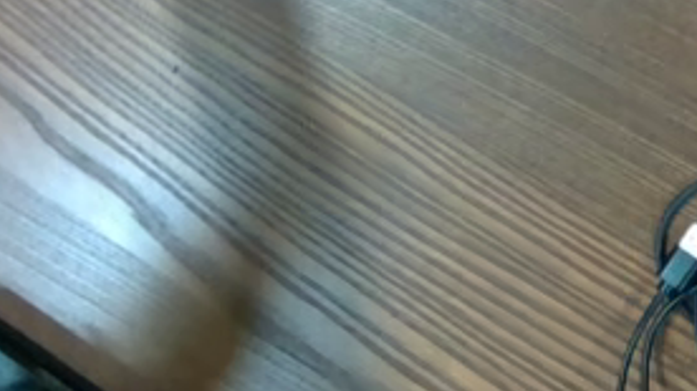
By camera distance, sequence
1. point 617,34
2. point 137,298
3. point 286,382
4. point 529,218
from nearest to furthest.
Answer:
1. point 617,34
2. point 529,218
3. point 286,382
4. point 137,298

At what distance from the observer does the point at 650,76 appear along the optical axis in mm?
354

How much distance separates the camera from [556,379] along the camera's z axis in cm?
38.8

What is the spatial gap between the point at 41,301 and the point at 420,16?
278mm

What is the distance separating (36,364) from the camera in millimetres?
484

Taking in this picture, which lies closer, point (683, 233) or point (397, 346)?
point (683, 233)

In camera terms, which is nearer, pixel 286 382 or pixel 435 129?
pixel 435 129

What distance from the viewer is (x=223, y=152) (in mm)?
441

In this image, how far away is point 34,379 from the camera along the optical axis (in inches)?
18.53

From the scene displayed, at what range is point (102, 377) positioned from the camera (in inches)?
19.30

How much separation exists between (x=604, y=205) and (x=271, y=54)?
0.600ft

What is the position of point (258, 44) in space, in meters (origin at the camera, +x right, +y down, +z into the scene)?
(-0.044, -0.077, 0.425)

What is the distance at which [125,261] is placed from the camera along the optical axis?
1.554ft

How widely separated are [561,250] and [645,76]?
90 millimetres

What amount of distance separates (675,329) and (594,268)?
0.152 ft

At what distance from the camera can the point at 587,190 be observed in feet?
1.218

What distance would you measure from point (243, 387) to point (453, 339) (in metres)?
0.123

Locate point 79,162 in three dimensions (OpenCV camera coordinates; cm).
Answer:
(-14.7, -1.8, 47.6)

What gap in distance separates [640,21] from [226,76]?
21.0 cm

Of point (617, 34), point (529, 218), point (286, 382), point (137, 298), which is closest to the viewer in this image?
point (617, 34)

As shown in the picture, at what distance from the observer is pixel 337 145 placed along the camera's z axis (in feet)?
1.364

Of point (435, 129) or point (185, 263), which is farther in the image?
point (185, 263)

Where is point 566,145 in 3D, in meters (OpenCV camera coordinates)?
(0.102, -0.023, 0.372)
